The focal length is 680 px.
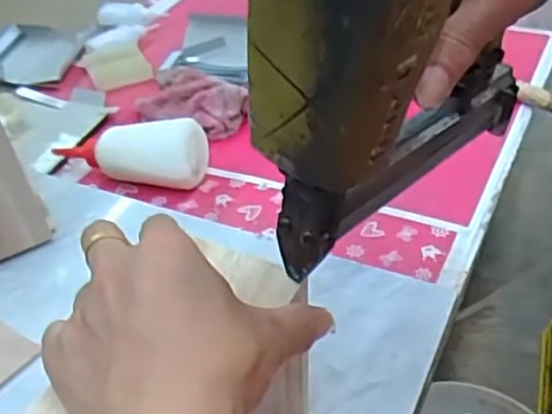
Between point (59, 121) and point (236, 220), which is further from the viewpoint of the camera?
point (59, 121)

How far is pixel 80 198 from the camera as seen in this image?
2.065 ft

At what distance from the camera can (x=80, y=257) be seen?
0.57 metres

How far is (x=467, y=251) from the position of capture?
22.46 inches

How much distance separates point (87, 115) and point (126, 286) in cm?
55.4

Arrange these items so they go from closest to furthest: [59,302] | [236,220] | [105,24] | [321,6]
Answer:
[321,6], [59,302], [236,220], [105,24]

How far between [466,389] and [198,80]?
1.606 feet

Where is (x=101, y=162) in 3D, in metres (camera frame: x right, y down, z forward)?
(-0.170, -0.042, 0.672)

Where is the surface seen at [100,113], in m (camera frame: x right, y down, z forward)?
(-0.199, -0.105, 0.785)

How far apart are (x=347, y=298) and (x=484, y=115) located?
7.06 inches

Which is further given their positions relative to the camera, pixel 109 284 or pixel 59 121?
pixel 59 121

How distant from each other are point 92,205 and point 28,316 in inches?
5.18

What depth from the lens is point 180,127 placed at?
2.136 feet

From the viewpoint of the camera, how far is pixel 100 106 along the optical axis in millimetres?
796

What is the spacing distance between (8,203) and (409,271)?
0.34 m

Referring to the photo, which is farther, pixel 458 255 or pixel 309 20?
pixel 458 255

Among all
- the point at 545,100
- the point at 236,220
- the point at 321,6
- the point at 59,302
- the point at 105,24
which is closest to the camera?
the point at 321,6

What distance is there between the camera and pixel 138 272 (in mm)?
282

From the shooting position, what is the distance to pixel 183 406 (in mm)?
220

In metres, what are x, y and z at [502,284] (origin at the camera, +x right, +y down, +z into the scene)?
(0.501, 0.172, 1.501)

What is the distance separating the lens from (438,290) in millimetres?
527

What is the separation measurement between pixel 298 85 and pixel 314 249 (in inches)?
3.53

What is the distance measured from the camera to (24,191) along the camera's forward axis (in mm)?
583
